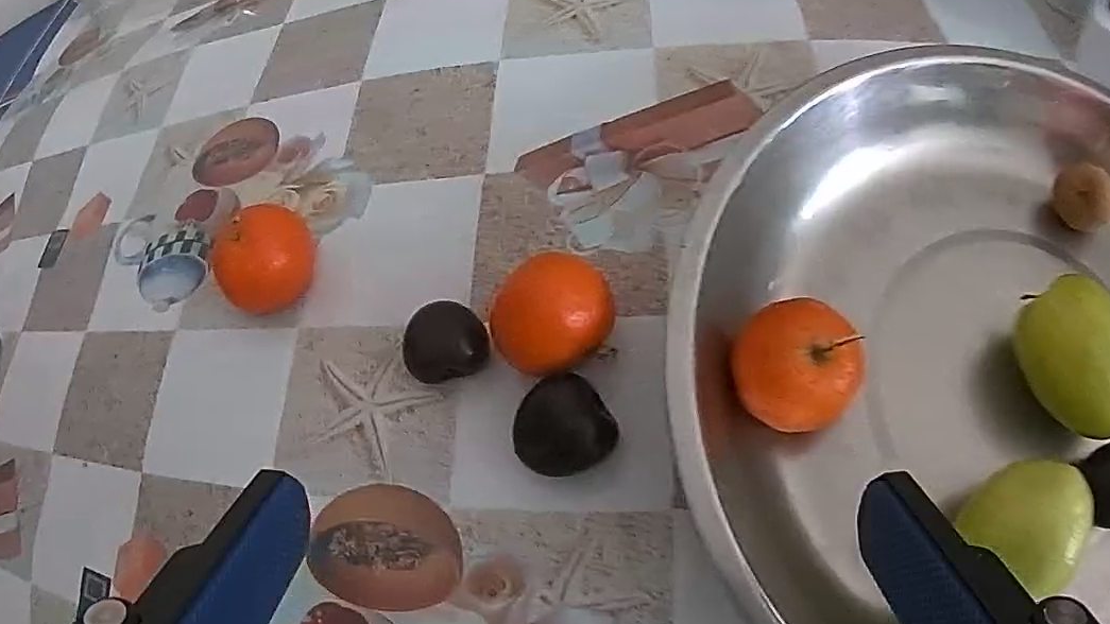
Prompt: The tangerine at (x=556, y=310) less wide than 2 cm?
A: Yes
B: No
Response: B

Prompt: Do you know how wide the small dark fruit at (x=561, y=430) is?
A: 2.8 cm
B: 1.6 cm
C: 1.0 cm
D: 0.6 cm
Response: A

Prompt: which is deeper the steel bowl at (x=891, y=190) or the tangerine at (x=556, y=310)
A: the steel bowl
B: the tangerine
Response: A

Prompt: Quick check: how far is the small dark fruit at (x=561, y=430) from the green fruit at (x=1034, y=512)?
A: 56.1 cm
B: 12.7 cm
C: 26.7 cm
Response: B

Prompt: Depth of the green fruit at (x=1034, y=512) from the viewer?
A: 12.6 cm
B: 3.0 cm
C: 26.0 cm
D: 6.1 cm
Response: A

